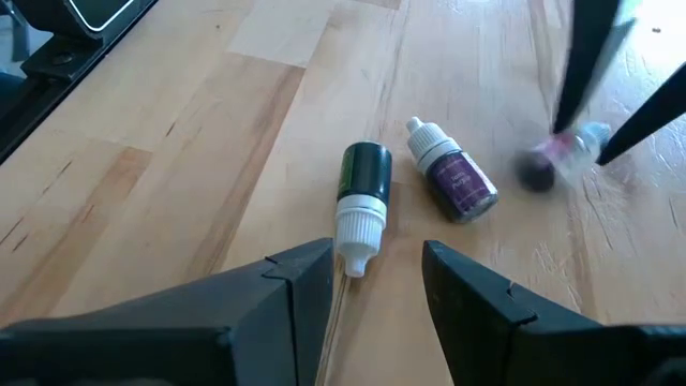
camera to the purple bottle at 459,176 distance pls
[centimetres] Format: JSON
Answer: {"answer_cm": 13.0}
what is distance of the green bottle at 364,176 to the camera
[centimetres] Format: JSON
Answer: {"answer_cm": 12.6}
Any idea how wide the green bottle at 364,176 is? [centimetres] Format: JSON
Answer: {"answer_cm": 1.6}
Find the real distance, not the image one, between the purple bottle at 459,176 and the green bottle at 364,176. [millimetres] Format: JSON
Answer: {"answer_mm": 35}
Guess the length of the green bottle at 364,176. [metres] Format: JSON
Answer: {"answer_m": 0.051}
